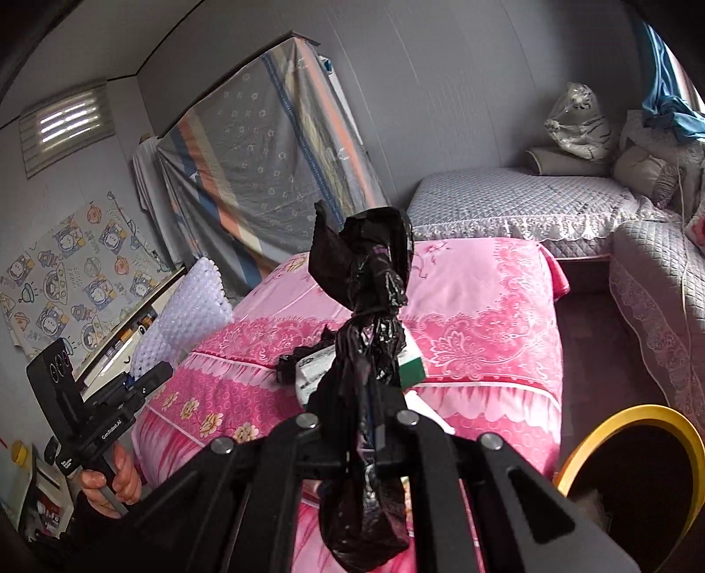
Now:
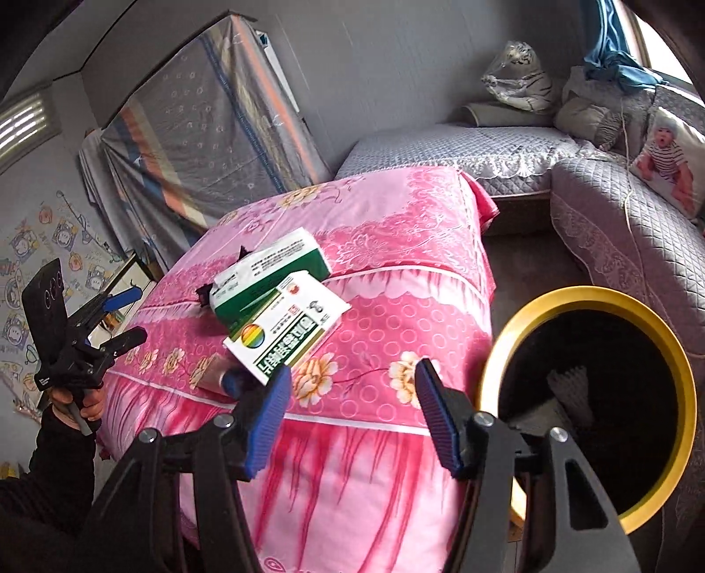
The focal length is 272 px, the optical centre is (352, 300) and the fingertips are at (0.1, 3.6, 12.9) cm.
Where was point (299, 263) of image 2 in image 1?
[402, 372]
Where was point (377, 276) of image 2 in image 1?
[476, 392]
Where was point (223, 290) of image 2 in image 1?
[313, 386]
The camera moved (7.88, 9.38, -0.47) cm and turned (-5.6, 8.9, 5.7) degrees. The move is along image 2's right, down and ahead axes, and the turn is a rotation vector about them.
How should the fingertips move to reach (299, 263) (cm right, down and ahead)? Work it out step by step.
Match in image 1: (402, 372)
Lens distortion: small
With the camera's turn undone = (402, 372) rotated by (5.6, -8.9, -5.7) degrees = (364, 340)
Shift in y = 340 − 263 = 77 px
Pixels from centre = 340 − 300 = 40 px
Depth = (focal length × move down − pixels from centre × move ahead) / shift = (272 × 9.38 − 40 × (-0.47)) / 77 = (2551.36 − (-18.8)) / 77 = 2570.16 / 77 = 33.4 cm
Right of the camera = (x − centre x) × depth / focal length = (299 − 352) × 33.4 / 272 = -6.5 cm
Down from the camera = (y − centre y) × depth / focal length = (263 − 300) × 33.4 / 272 = -4.5 cm
From the fingertips = (right, down, depth) − fingertips = (-6.5, -4.5, 33.4) − (0.1, 3.6, 12.9) = (-6.6, -8.1, 20.5) cm
Is that point where the fingertips would close? no
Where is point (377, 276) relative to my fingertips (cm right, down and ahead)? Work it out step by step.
Match in image 1: (476, 392)
Lens distortion: too large to triangulate
Depth ≈ 31.3 cm
Right of the camera = (x − centre x) × depth / focal length = (377 − 352) × 31.3 / 272 = 2.9 cm
Down from the camera = (y − centre y) × depth / focal length = (276 − 300) × 31.3 / 272 = -2.8 cm
From the fingertips = (right, down, depth) − fingertips = (2.9, -2.8, 31.3) − (0.1, 3.6, 12.9) = (2.8, -6.4, 18.4) cm
Is that point where the fingertips would close? no
